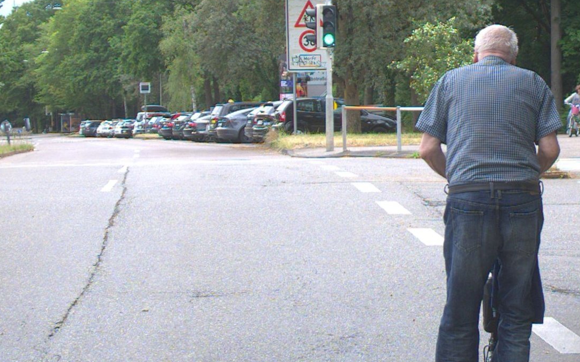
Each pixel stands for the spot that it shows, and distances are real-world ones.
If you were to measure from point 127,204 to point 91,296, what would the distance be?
7952 millimetres

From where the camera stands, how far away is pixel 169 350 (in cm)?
1063

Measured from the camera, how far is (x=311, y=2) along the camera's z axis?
4794 cm

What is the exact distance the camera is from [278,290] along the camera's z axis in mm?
13570

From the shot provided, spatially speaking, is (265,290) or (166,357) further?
(265,290)

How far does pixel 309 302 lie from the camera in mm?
12948

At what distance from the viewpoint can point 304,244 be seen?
16684 mm

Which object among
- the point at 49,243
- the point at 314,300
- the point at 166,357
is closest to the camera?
the point at 166,357

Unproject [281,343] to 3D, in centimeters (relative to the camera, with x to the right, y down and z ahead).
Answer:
(-5, 96, 1093)

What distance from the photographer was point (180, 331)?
37.0 feet

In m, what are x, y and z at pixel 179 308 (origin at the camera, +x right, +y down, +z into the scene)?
(-0.75, 0.86, 12.50)

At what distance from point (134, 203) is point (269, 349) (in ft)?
34.8

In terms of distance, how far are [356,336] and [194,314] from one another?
140 cm

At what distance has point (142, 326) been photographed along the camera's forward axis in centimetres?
1159

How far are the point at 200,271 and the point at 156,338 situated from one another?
3.58 meters

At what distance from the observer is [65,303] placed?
1284cm

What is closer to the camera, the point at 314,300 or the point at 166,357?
the point at 166,357

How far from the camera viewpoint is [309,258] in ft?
50.8

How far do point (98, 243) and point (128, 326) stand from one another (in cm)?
512

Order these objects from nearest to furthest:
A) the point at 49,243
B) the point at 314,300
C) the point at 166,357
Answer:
the point at 166,357, the point at 314,300, the point at 49,243

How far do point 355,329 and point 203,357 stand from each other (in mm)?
1360

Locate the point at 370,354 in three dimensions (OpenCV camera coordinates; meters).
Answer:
(0.47, 1.00, 10.56)
